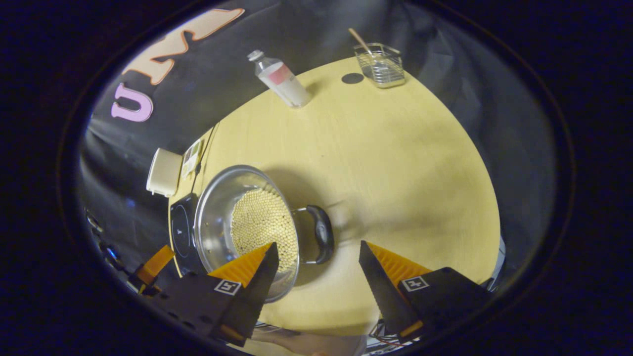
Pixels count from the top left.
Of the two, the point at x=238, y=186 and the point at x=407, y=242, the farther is the point at x=238, y=186.
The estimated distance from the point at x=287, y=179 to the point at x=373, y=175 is 6.1 inches.
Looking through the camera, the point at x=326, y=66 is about 14.1 inches away.
